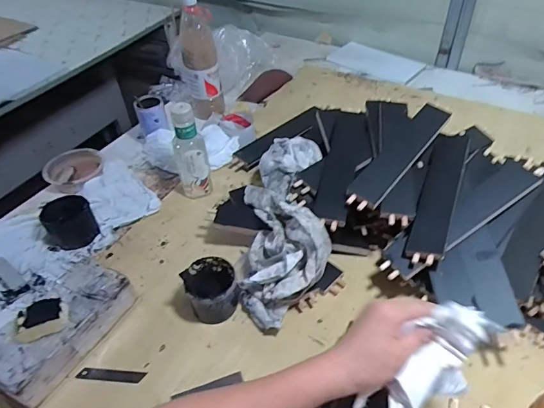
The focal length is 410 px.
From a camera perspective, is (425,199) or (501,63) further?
(501,63)

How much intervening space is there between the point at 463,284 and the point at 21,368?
62.2cm

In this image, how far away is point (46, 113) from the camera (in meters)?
1.323

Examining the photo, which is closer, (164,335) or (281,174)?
(164,335)

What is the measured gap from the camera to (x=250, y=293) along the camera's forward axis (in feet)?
2.161

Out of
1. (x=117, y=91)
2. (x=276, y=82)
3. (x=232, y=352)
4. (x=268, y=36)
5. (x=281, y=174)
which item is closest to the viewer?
(x=232, y=352)

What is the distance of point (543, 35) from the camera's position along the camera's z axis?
1.142m

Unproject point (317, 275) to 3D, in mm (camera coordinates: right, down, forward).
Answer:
(71, 112, 631)

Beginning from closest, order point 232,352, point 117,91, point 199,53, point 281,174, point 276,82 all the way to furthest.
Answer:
point 232,352 < point 281,174 < point 199,53 < point 276,82 < point 117,91

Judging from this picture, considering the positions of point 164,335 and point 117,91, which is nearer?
point 164,335

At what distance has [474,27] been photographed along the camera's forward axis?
118.9 centimetres

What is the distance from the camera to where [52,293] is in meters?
0.616

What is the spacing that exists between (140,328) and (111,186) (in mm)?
368

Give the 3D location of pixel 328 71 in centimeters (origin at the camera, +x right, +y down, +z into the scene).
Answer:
(17.4, -40.7, 124.1)

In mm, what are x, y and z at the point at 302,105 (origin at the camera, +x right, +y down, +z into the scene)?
(86, -270, 1118)

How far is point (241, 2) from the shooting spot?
5.324 feet

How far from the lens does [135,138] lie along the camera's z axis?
39.20 inches

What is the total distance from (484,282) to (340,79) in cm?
79.2

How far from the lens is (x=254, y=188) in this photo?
80.1 cm

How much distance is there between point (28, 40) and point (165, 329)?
3.879 ft

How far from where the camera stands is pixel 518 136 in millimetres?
994

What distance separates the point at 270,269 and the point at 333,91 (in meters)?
0.707

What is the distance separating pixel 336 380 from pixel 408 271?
0.971 feet
